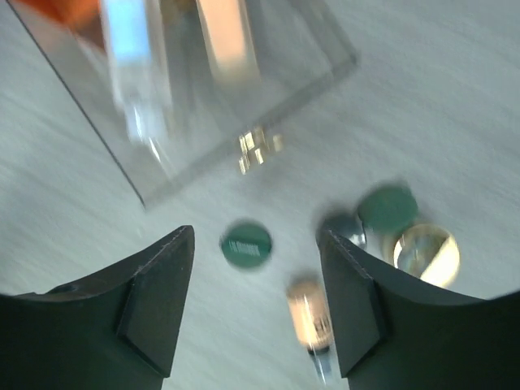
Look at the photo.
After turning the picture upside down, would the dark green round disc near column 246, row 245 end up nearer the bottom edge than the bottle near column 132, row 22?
no

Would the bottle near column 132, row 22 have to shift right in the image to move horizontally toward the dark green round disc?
yes

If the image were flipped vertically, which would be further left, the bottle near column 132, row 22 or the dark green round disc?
the bottle

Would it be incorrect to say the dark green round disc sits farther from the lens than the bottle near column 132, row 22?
no

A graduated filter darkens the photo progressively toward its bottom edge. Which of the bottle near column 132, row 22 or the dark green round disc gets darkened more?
the dark green round disc

